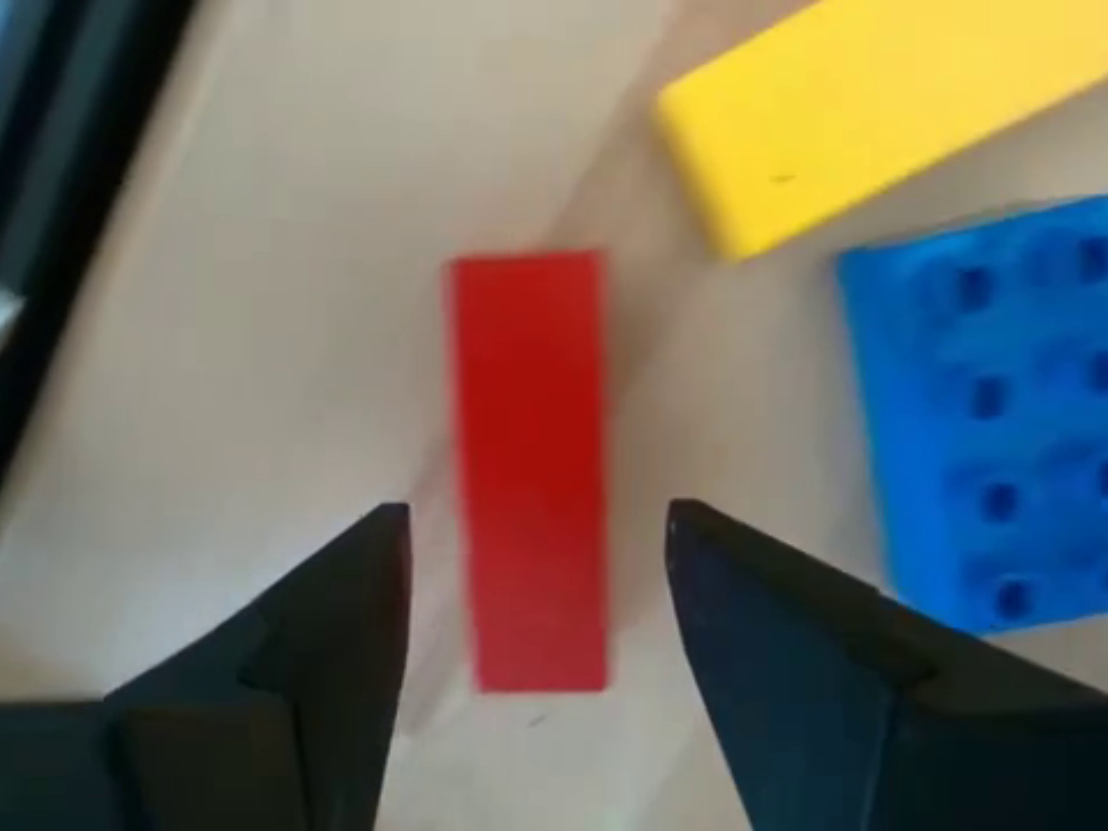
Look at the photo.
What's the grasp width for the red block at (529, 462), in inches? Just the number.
0.9
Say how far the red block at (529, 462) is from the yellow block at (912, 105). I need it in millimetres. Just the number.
73
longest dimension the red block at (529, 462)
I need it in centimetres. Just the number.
7.1
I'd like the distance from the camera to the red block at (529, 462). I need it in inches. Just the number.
4.6
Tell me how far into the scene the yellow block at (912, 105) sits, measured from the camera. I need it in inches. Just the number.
3.9
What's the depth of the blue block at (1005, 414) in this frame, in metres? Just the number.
0.107
